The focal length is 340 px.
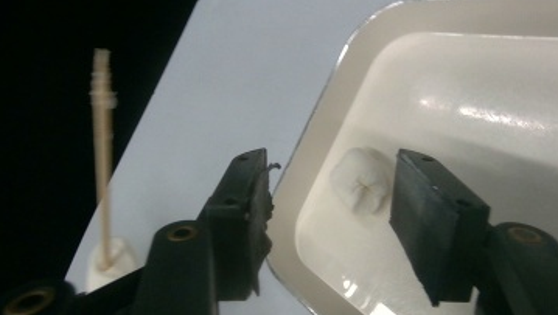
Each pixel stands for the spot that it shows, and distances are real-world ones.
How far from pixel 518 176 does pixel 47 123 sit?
74.3cm

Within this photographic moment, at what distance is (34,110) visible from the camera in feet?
2.079

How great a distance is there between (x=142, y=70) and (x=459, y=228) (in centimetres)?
67.6

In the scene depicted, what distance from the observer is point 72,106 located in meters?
0.645

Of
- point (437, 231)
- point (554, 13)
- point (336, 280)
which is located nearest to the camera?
point (437, 231)

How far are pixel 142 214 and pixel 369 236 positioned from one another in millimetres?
254

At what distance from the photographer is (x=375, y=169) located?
0.149 m

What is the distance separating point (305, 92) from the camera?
22.1cm

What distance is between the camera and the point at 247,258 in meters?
0.078

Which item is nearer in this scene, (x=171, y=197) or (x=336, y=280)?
(x=336, y=280)

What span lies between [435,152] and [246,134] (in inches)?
5.66

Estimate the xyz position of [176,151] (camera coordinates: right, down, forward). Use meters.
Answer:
(-0.097, -0.006, 0.326)

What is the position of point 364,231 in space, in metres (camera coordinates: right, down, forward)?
(0.040, 0.035, 0.157)

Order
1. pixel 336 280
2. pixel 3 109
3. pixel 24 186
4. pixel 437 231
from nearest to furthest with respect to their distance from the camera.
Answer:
pixel 437 231 → pixel 336 280 → pixel 3 109 → pixel 24 186

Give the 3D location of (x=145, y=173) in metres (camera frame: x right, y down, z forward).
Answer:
(-0.140, 0.017, 0.362)

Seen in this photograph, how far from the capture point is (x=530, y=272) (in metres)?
0.055

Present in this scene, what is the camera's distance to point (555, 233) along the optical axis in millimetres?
106

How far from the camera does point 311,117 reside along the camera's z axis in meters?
0.179

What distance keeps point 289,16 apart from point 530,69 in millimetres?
179

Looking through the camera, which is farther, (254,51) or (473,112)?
(254,51)

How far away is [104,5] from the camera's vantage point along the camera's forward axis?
0.595m

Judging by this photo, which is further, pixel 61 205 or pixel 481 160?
pixel 61 205

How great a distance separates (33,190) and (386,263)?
76.0 cm
